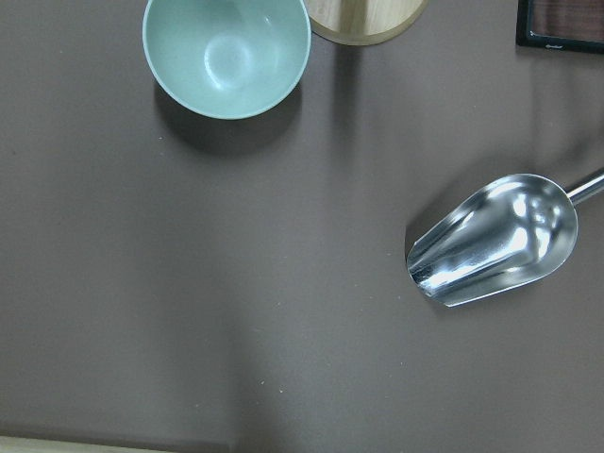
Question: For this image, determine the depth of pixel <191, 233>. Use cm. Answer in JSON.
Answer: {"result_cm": 40.6}

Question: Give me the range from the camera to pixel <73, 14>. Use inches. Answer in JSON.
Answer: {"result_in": 15.6}

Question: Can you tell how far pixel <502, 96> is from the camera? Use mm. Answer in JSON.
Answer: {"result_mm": 422}

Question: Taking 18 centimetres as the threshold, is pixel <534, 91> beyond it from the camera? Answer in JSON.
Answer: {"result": true}

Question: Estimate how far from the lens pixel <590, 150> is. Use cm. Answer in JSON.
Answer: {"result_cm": 42.9}

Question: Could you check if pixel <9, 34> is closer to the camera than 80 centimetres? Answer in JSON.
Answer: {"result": true}

